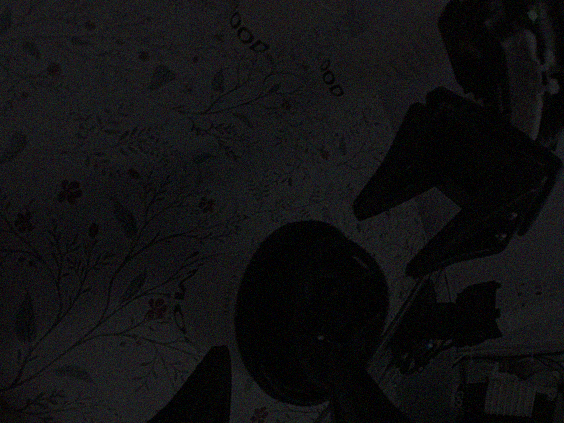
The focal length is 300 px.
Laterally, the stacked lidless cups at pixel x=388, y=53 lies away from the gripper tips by 4.8in to the right.
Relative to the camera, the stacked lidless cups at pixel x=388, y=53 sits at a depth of 11.7in.
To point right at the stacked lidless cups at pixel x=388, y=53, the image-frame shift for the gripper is up.
